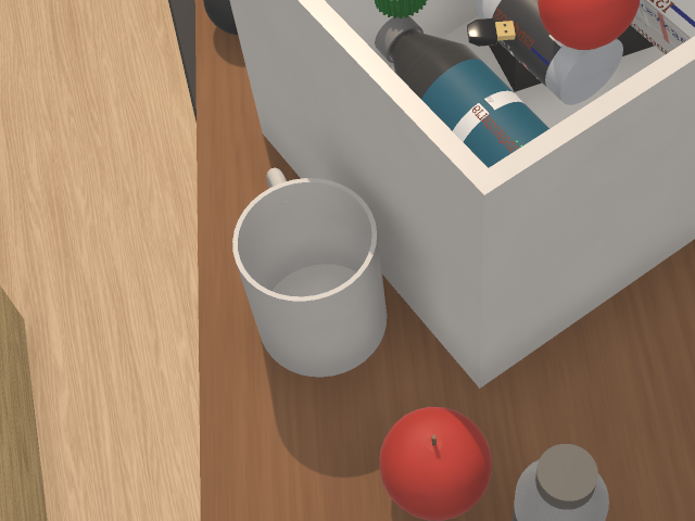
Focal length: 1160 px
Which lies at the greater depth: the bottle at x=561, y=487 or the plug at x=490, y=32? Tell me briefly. The plug, by depth.
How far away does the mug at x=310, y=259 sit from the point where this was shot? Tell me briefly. Roughly 789 millimeters from the viewpoint.
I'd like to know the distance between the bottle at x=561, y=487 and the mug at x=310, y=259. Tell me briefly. Roughly 277 millimeters in a straight line.
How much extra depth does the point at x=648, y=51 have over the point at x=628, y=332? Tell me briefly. Around 114 millimeters, I think.
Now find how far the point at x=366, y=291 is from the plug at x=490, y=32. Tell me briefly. Close to 190 millimeters.
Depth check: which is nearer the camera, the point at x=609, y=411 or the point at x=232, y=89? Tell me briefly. The point at x=609, y=411 is in front.
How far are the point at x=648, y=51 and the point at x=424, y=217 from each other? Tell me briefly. 313 millimeters
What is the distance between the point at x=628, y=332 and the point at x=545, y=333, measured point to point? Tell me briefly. My estimate is 56 millimeters.
